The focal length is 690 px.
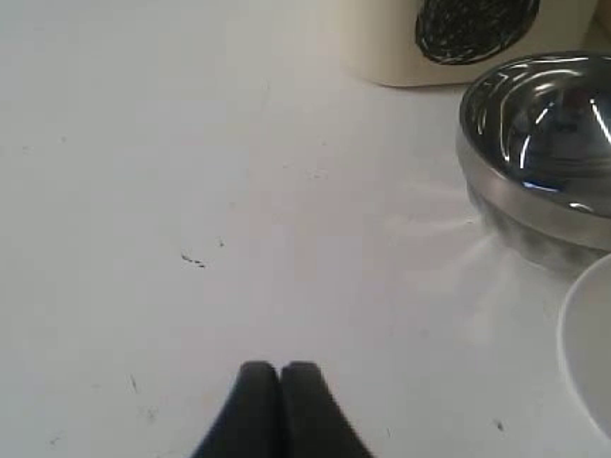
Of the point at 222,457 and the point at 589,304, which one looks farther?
the point at 589,304

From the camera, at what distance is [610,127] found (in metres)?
0.320

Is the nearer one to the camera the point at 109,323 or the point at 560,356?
the point at 560,356

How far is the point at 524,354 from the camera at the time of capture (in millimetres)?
265

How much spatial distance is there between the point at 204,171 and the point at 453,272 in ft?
0.433

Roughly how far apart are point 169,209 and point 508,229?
0.152 m

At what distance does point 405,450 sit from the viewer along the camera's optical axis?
23.4cm

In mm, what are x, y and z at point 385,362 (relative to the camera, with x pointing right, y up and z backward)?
(30, -50, -261)

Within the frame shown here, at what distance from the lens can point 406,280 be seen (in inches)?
11.51

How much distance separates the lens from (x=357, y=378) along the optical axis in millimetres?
255

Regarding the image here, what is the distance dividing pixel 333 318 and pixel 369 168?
101 mm

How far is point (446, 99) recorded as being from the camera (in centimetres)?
39.5

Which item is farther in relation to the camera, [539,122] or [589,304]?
[539,122]

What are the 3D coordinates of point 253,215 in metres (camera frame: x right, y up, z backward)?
(-0.024, 0.006, -0.323)

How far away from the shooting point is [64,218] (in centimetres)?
31.8

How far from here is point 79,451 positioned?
0.753ft

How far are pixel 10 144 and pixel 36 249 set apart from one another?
88 millimetres
